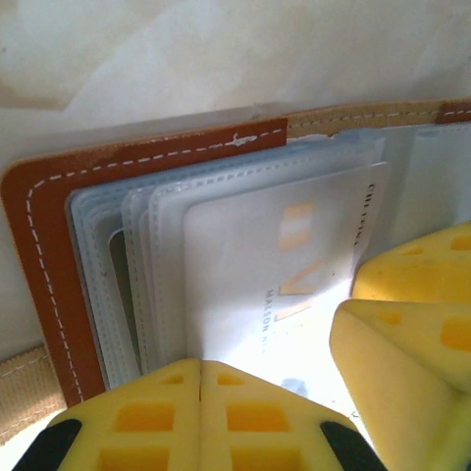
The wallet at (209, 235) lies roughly 3.8 cm from the fingertips.
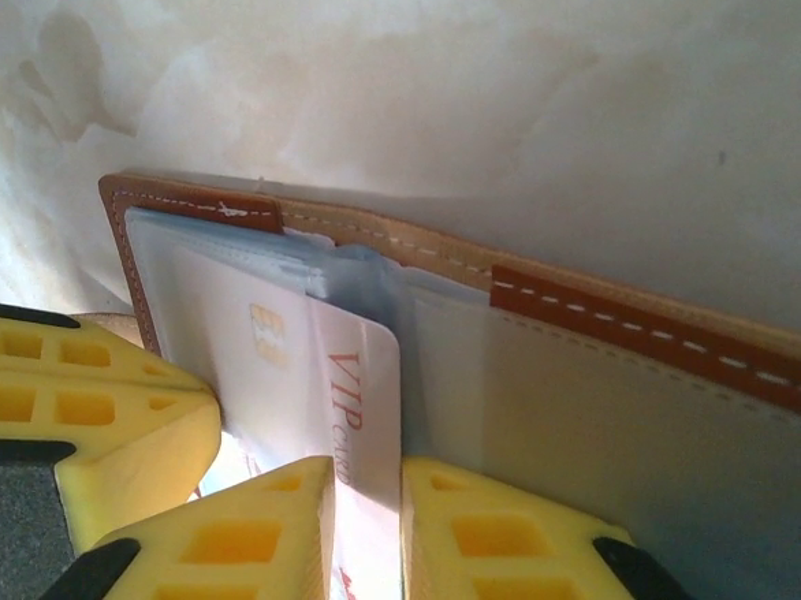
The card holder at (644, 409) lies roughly 4.8 cm from the fingertips.
